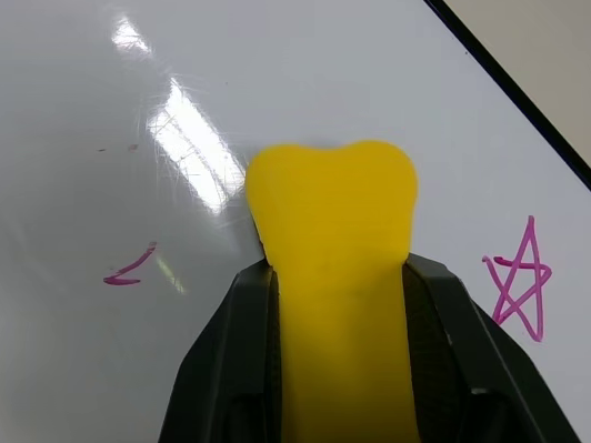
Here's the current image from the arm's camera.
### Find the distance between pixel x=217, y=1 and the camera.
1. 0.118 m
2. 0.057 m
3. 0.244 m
1.

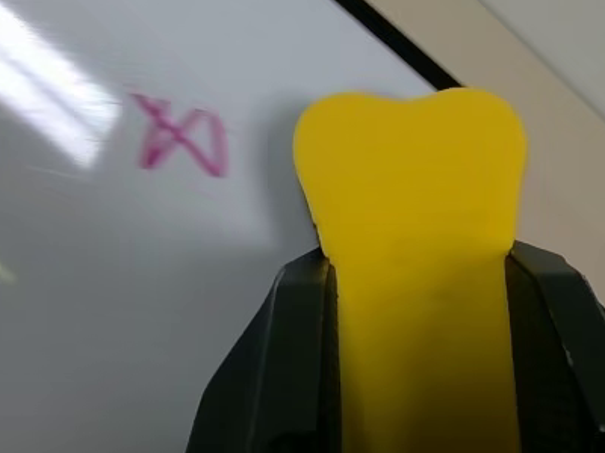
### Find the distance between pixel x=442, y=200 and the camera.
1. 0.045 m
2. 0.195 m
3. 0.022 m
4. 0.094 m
4.

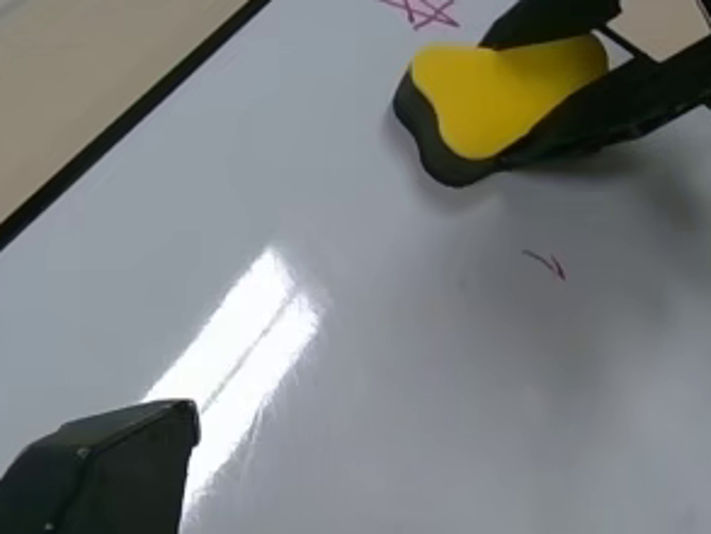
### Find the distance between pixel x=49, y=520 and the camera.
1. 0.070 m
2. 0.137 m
1.

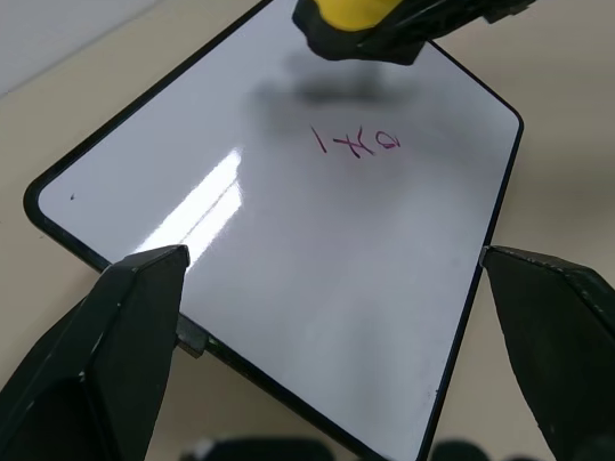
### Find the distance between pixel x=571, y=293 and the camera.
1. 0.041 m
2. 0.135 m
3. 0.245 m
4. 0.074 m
4.

